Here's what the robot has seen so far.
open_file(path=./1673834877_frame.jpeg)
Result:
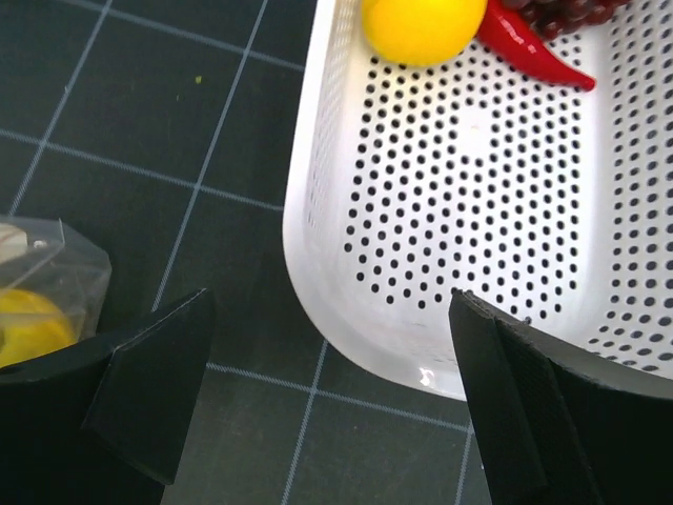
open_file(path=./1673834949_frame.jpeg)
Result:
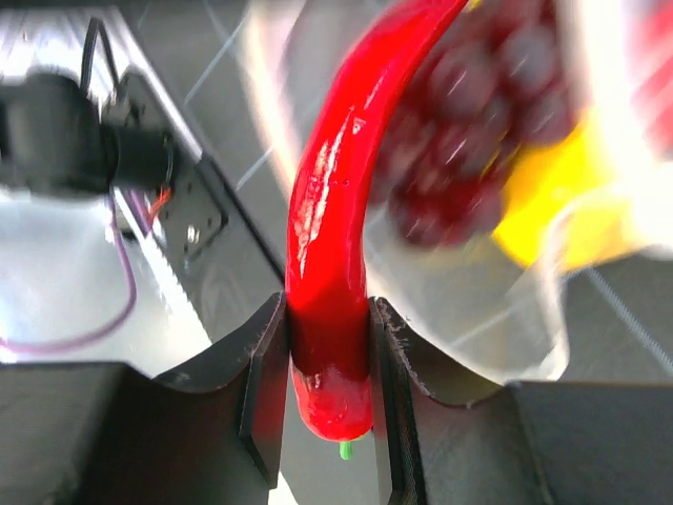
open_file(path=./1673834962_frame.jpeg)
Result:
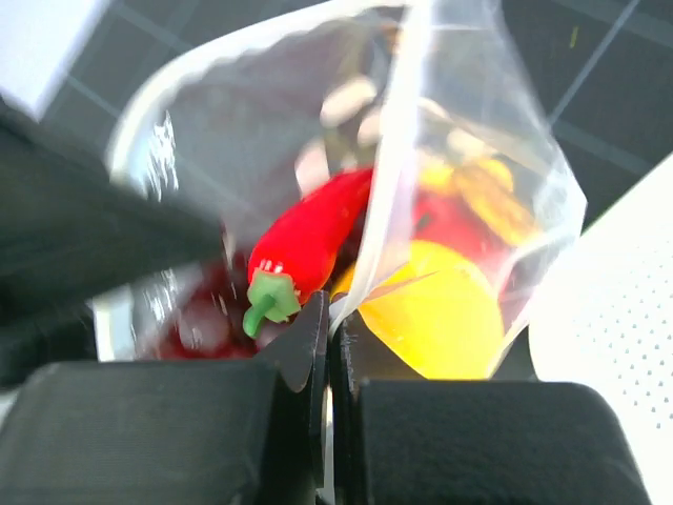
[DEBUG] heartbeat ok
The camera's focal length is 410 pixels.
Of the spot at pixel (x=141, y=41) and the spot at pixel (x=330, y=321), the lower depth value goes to the spot at pixel (x=330, y=321).
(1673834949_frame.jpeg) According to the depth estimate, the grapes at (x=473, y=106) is 12.7 cm from the camera.
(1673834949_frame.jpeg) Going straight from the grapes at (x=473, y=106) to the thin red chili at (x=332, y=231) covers 5.9 cm.
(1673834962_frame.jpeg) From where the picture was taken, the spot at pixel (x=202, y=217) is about 14.2 cm away.
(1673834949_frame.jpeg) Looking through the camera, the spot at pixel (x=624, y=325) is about 23.4 cm away.
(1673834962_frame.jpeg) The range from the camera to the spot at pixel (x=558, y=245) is 32.2 cm.
